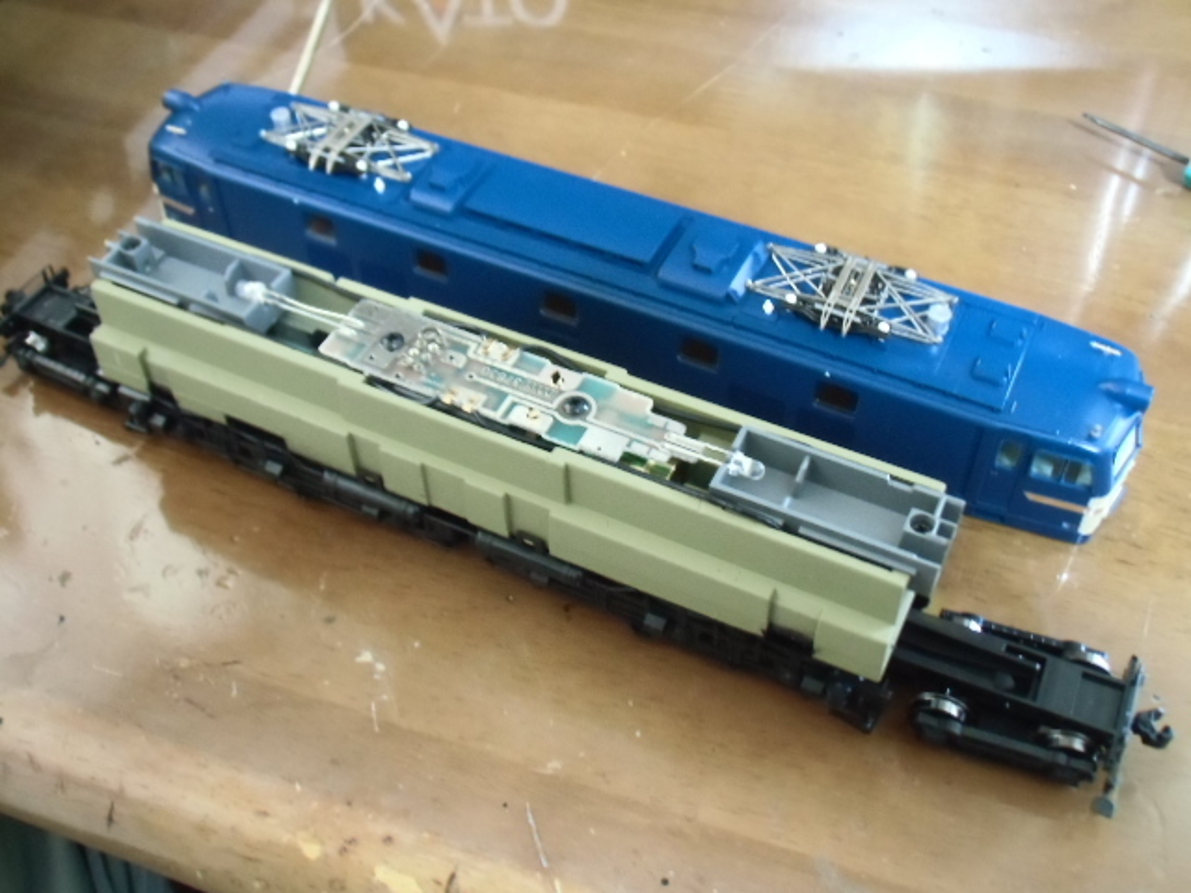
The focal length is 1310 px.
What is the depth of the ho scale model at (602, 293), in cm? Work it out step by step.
Edge pixels: (157, 128), (1136, 458)
Real size ≈ 22.8 cm
Apparent size = √((1136 − 157)² + (458 − 128)²) = 1033 px
Depth = focal length × real size / apparent size = 1310 × 22.8 / 1033 = 28.9 cm
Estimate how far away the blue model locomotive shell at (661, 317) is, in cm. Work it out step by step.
Edge pixels: (164, 104), (1133, 460)
Real size ≈ 22.8 cm
Apparent size = √((1133 − 164)² + (460 − 104)²) = 1032 px
Depth = focal length × real size / apparent size = 1310 × 22.8 / 1032 = 28.9 cm
